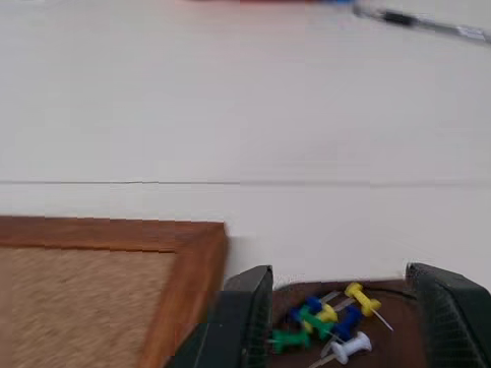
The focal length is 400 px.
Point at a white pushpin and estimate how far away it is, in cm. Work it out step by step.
Location: (342, 351)
Edge pixels: (312, 364), (370, 340)
Span in the image = √((370 - 312)² + (364 - 340)²) = 63 px
Actual span ≈ 2.4 cm
Distance = focal length · actual span / span in the image = 400 · 2.4 / 63 = 15.2 cm
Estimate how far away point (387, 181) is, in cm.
23.2
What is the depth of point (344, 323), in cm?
15.5
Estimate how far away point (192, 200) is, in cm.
21.8
